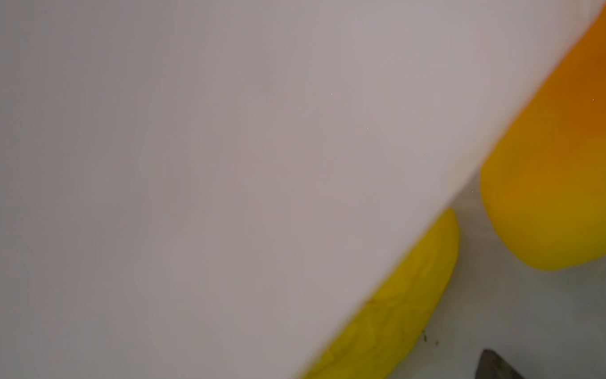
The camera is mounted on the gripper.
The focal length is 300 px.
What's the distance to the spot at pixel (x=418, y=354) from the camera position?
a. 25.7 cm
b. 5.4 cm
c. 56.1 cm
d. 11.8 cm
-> d. 11.8 cm
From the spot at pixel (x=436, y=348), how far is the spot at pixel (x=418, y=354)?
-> 0.9 cm.
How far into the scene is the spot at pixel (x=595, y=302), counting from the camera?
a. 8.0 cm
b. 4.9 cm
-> a. 8.0 cm
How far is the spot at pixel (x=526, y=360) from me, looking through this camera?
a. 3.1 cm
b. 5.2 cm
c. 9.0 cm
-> c. 9.0 cm
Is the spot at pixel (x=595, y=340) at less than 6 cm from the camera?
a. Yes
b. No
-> b. No
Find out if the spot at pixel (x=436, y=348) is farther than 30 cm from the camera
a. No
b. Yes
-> a. No
